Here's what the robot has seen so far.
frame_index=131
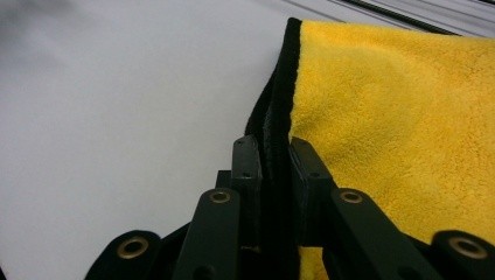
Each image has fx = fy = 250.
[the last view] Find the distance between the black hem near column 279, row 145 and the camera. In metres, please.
About 0.096 m

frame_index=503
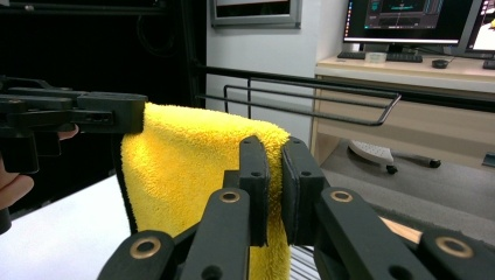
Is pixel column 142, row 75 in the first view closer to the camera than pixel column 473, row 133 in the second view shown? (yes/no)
Yes

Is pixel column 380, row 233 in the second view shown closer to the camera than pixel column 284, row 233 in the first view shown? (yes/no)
Yes

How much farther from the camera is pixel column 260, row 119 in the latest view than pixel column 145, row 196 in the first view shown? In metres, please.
1.611 m

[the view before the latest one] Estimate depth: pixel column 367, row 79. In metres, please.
About 0.136 m

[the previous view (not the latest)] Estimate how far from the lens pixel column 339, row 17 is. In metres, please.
About 0.217 m

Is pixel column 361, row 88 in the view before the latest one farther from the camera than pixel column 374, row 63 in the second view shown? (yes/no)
No

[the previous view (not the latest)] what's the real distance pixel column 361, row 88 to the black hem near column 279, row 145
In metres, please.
About 0.067 m

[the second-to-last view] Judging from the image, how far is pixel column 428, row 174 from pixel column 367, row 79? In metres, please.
About 0.057 m

